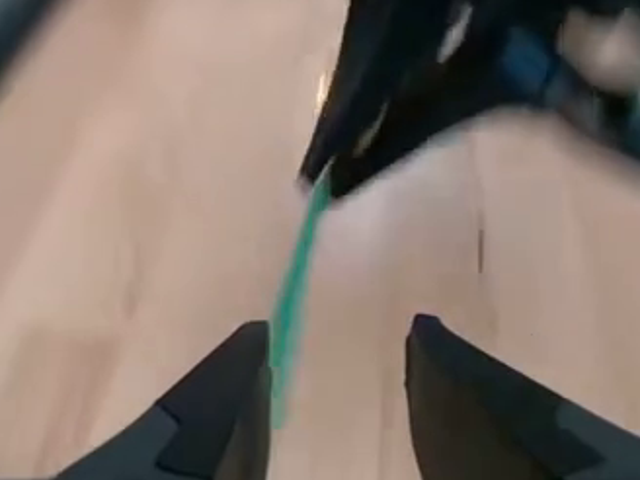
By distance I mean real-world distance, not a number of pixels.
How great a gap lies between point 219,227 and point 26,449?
11.3cm

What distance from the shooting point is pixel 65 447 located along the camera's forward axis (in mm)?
190

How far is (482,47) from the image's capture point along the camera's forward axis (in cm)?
20.4

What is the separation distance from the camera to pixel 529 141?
0.346 m

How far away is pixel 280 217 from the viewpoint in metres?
0.273

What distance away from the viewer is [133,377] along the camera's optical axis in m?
0.211

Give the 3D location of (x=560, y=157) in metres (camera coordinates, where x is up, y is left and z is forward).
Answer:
(0.044, -0.126, 0.342)

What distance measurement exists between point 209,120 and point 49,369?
147 millimetres

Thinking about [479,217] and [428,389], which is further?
[479,217]

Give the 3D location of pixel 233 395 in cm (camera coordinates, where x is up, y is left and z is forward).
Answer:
(-1.8, 1.0, 7.5)

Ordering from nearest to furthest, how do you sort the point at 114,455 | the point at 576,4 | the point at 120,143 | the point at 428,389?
the point at 114,455
the point at 428,389
the point at 576,4
the point at 120,143

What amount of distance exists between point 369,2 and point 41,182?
15.2 cm

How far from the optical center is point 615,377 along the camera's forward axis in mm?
254

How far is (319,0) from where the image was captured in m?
0.400

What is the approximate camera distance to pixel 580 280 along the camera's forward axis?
0.936 ft

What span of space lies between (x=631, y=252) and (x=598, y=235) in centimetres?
1.6

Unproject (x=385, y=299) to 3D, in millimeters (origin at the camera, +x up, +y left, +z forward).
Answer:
(-24, -26, 256)

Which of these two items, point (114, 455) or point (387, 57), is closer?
point (114, 455)

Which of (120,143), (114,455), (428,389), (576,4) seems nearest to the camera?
(114,455)

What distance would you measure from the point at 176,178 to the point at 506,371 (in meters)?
0.214

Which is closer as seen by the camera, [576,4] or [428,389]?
[428,389]

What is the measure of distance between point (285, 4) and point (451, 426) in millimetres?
352

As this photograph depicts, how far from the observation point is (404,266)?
10.59 inches
